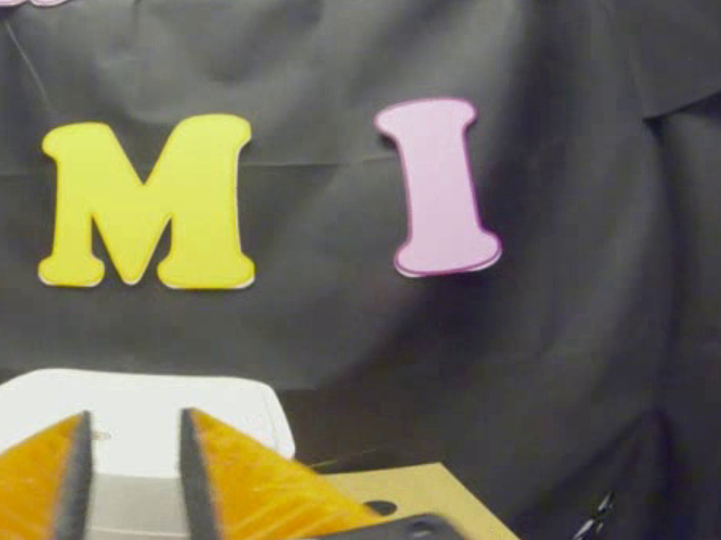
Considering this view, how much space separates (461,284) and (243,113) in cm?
45.7

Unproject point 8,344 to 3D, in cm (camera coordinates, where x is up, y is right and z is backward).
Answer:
(-16.1, -54.9, -67.3)

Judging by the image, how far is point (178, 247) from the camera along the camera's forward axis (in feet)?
2.406

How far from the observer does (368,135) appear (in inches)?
30.31

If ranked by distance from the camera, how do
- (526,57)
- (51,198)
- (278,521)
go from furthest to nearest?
1. (526,57)
2. (51,198)
3. (278,521)

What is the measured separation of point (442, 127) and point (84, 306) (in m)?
0.646

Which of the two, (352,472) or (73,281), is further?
(352,472)

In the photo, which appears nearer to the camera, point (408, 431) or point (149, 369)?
point (149, 369)

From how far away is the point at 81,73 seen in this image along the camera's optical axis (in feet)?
2.313

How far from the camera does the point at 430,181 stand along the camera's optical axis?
760mm

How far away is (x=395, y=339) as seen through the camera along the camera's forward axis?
77.1cm

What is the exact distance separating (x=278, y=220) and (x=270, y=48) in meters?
0.332

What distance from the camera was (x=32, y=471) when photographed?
10.0cm

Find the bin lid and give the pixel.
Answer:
(111, 412)

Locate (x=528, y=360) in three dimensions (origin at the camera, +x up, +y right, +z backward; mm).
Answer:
(-172, 294, -806)

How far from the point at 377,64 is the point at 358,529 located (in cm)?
81.3

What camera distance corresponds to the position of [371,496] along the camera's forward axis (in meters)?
0.718

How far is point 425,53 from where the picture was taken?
77.8 cm
